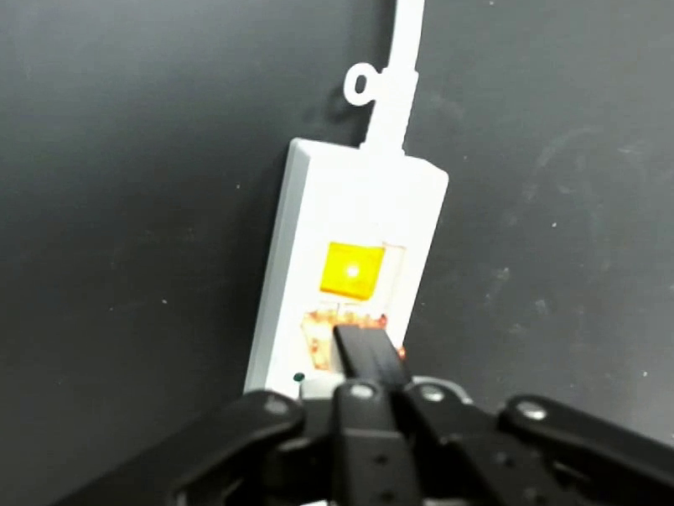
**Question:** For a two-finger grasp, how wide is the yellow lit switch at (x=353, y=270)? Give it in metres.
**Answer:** 0.021 m

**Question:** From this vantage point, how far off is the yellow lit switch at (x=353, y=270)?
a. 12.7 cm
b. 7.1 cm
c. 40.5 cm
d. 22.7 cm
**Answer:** d

